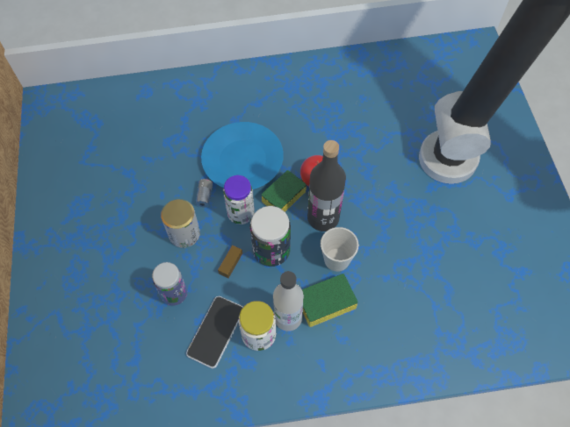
The z-distance from the camera to the sponge near x=328, y=300 is 4.4 feet.
The jar near x=257, y=325 has a depth from the camera of 4.0 feet.
The distance between the lens and the can near x=180, y=223 is 4.4 feet.
